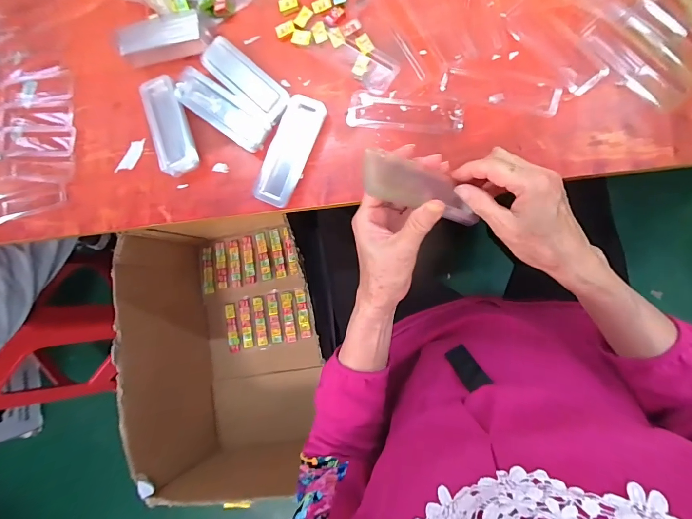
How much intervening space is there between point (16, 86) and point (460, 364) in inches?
31.75

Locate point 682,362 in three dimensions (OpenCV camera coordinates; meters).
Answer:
(0.296, 0.091, 0.311)

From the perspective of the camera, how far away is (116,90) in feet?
1.78

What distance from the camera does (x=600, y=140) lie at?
1.306 feet

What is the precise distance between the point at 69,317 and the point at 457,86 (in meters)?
1.61

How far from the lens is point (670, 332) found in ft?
1.06

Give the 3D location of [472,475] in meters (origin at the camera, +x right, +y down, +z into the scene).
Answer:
(0.096, 0.164, 0.272)

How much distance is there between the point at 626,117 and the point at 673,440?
333 millimetres

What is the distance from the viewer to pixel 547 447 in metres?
0.26

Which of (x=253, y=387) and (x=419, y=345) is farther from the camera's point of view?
(x=253, y=387)

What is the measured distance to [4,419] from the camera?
1.19 metres

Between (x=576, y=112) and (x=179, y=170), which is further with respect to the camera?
(x=179, y=170)

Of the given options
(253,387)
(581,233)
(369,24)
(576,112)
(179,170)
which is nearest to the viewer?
(581,233)

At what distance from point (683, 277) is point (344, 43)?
1088mm

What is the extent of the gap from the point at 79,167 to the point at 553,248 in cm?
64.8

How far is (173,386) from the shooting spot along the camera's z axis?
2.666 feet

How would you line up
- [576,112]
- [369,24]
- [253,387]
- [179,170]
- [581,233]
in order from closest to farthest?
[581,233], [576,112], [369,24], [179,170], [253,387]

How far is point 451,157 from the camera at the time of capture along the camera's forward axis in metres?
0.43

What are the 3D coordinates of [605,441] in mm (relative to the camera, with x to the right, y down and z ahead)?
(184, 129, 252)

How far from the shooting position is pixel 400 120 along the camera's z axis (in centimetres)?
44.8

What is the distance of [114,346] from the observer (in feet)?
2.29

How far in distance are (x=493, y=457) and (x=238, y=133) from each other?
1.499 ft

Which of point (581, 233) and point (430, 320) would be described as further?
point (430, 320)
